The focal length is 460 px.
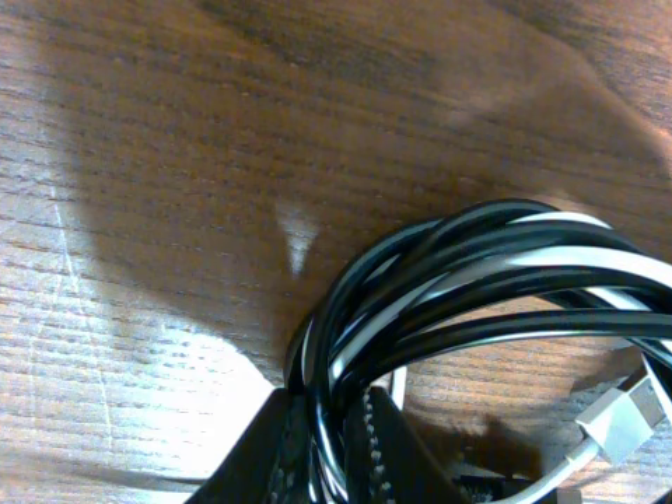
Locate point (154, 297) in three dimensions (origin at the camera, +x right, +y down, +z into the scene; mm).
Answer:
(-35, 9, 88)

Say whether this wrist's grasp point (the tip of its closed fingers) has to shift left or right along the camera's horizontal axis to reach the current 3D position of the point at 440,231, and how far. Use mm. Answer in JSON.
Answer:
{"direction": "right", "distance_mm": 21}

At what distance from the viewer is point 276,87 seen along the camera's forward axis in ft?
0.245

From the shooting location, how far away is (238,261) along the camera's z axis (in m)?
0.087

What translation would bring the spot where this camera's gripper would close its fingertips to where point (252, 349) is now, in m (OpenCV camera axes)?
(-0.016, -0.013, 0.002)

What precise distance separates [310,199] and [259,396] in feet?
0.159

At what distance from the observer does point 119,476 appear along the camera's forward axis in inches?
4.23

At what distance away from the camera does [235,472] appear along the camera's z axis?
6.0cm

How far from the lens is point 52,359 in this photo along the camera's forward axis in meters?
0.090

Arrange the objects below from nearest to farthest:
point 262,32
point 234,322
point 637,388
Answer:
point 262,32, point 234,322, point 637,388

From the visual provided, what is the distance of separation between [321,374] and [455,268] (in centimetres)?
3.1

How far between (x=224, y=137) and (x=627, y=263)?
2.83 inches

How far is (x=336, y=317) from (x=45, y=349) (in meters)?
0.059

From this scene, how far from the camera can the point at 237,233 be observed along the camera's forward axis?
0.085 meters

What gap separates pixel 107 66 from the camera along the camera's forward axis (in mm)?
69

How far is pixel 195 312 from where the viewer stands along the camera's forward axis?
0.091m

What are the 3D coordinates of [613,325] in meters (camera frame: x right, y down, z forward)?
(0.046, 0.012, 0.075)

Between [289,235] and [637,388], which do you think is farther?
[637,388]

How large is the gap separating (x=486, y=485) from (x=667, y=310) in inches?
2.69

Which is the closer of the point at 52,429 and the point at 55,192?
the point at 55,192

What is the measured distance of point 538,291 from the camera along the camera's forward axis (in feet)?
0.254

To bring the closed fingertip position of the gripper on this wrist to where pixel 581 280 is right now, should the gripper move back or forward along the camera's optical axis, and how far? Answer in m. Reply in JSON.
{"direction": "back", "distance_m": 0.019}

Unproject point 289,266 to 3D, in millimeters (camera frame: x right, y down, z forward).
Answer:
(-9, 3, 90)

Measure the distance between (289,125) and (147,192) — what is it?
1.07 inches

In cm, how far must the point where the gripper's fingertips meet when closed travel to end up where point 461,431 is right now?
4.5

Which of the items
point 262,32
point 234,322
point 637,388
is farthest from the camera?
point 637,388
